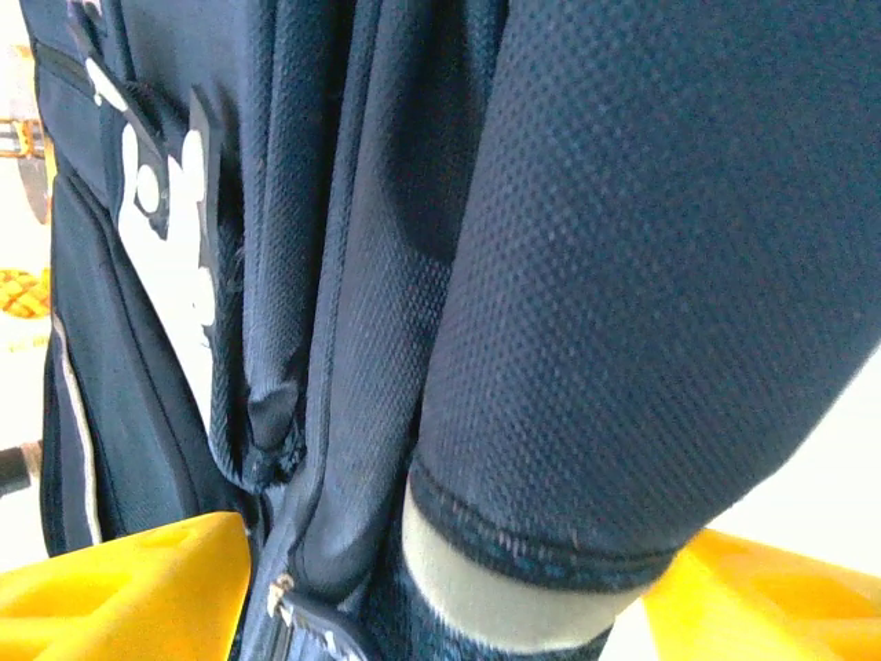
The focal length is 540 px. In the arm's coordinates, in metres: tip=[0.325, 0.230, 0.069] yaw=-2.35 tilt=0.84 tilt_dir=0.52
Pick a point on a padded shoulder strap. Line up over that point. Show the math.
Padded shoulder strap: pixel (647, 277)
Going straight down, the gripper lands at: (443, 544)
Offset right in the picture ≈ 0.036 m
Offset up in the picture ≈ 0.050 m
Picture right, in the arm's axes = (cos(yaw), sin(yaw)) = (cos(-2.35), sin(-2.35)) = (-0.703, -0.711)
Picture up, in the arm's axes = (-sin(yaw), cos(yaw)) = (0.711, -0.703)
Move = offset right × picture right + offset up × picture up = 0.036 × (-0.703, -0.711) + 0.050 × (0.711, -0.703) = (0.010, -0.061) m
Goal = tip + move = (0.325, 0.230) + (0.010, -0.061) = (0.335, 0.169) m
Distance to move = √(0.010² + (-0.061)²) = 0.062 m
Lined up to begin with (within 0.02 m)? 0.062 ≥ 0.02, so no
